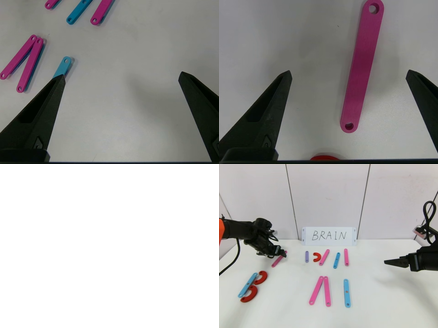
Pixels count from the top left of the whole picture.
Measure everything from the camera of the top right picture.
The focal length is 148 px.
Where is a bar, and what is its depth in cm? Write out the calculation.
Pixel: (361, 68)
Endpoints: (351, 63), (371, 68)
Apparent size = √((371 - 351)² + (68 - 63)²) = 21 px
True size ≈ 1.9 cm
Depth = focal length × true size / apparent size = 148 × 1.9 / 21 = 13.4 cm
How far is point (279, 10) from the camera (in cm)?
13.1
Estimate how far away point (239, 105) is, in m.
0.15
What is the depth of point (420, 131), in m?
0.17
